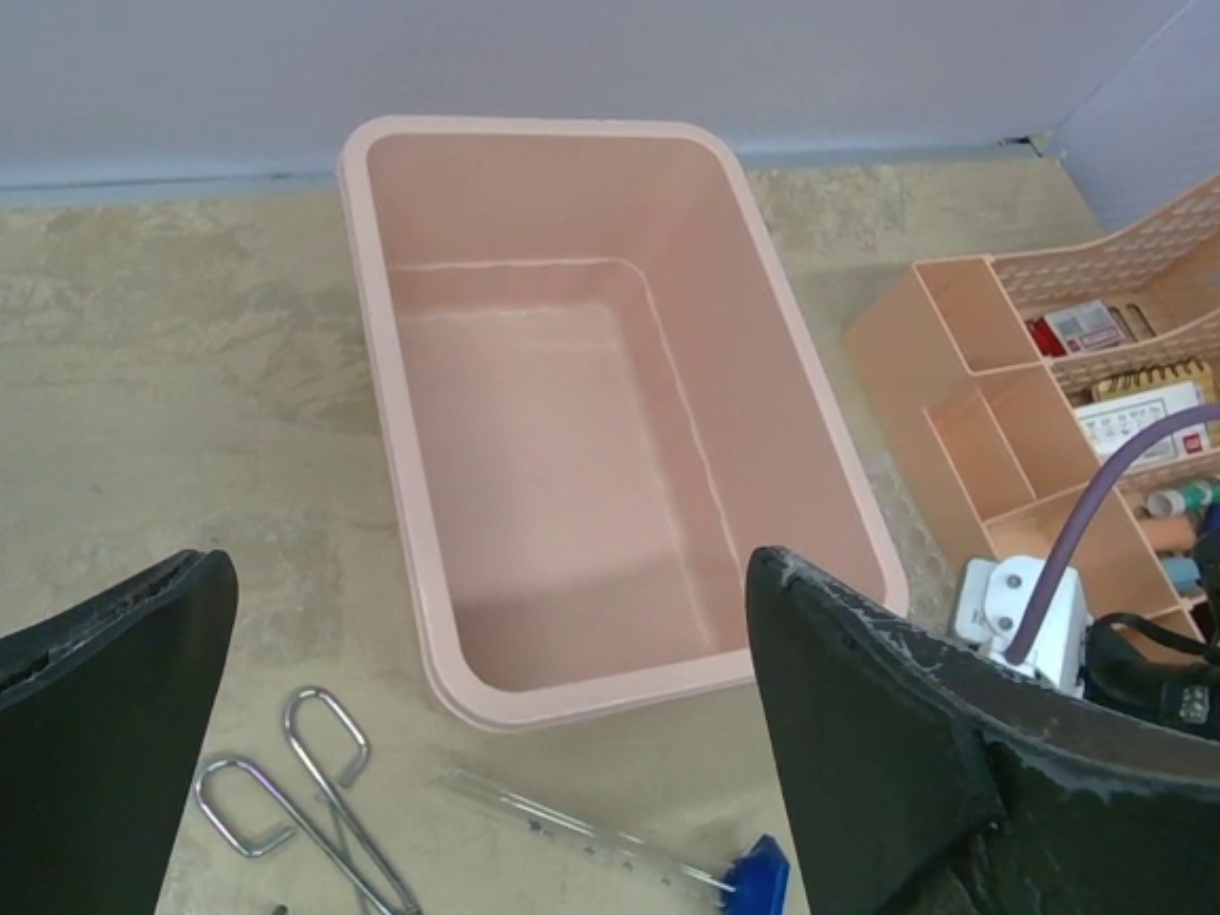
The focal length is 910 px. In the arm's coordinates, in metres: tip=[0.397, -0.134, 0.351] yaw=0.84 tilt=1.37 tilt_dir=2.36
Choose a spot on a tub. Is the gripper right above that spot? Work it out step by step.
Tub: at (616, 438)
Going straight down, the gripper lands at: (338, 820)
Offset right in the image ≈ 0.143 m
Offset up in the image ≈ 0.220 m
Image right, in the arm's axes = (cos(yaw), sin(yaw)) = (cos(0.84), sin(0.84)) = (0.667, 0.745)
Image up, in the arm's axes = (-sin(yaw), cos(yaw)) = (-0.745, 0.667)
Move = offset right * image right + offset up * image up = 0.143 * (0.667, 0.745) + 0.220 * (-0.745, 0.667) = (-0.069, 0.253) m
Target = tip + move = (0.397, -0.134) + (-0.069, 0.253) = (0.328, 0.119) m
Distance to move = sqrt((-0.069)^2 + 0.253^2) = 0.262 m
Lined up (within 0.02 m)? 0.262 >= 0.02, so no
